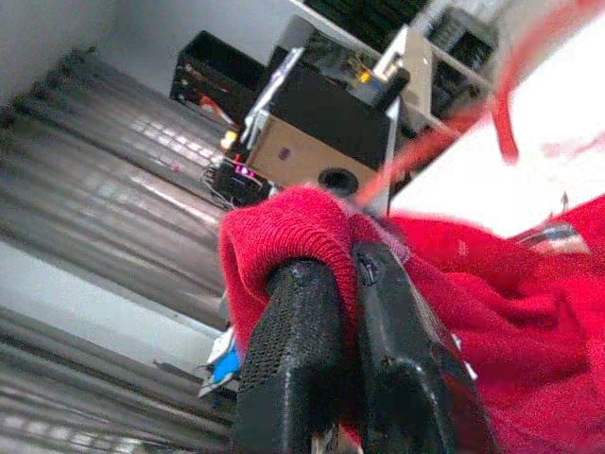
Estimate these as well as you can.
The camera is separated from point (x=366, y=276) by 7.3 cm.
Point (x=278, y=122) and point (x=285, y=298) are 95.8 cm apart.
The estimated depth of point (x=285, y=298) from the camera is 6.9 cm.
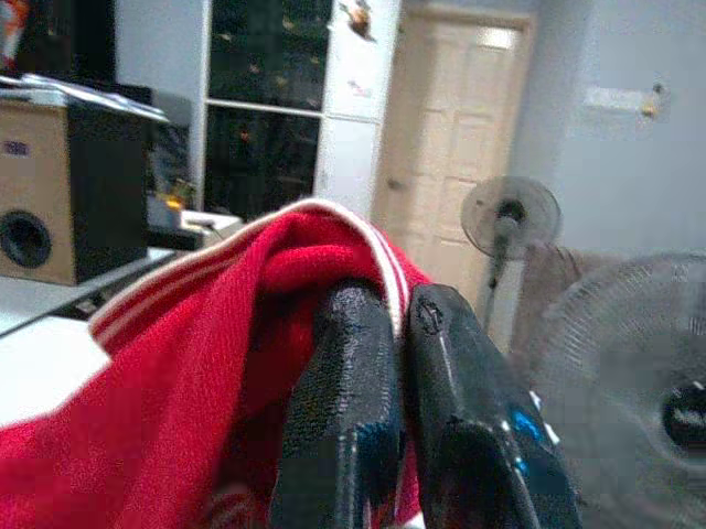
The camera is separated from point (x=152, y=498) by 7.7 cm.
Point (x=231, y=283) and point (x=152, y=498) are 4.0 cm apart.
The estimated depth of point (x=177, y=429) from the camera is 8.0 cm.
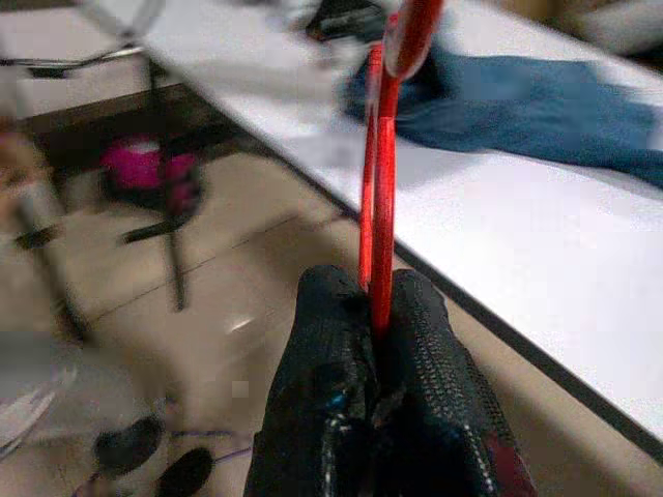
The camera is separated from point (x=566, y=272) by 29.8 cm.
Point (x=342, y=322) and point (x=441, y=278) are 22.3 cm apart.
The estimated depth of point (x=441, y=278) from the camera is 27.8 cm.
